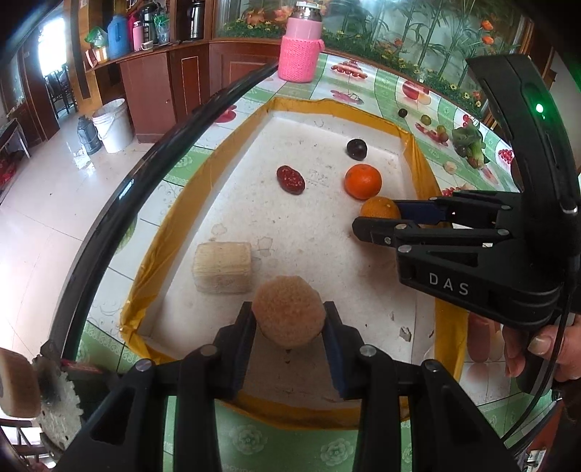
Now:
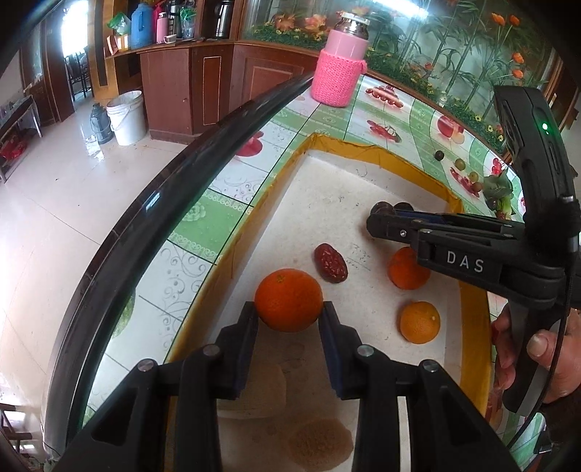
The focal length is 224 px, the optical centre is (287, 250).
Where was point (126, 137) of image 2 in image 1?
[115, 144]
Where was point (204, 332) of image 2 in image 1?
[188, 224]
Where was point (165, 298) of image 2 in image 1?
[160, 217]
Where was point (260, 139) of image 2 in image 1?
[234, 110]
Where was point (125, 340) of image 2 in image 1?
[126, 253]
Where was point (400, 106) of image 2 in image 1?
[364, 77]
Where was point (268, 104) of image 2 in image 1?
[240, 85]
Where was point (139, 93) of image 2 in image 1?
[122, 100]
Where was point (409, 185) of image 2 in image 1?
[362, 128]
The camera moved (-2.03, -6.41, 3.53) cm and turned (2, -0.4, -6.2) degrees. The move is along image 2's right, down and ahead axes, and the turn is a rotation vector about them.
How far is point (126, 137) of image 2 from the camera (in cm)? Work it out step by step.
In image 1: (115, 144)
Lens distortion: too large to triangulate
Depth ≈ 117.7 cm
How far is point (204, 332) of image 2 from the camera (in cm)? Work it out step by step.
In image 1: (188, 224)
Lens distortion: too large to triangulate
Depth ≈ 10.9 cm
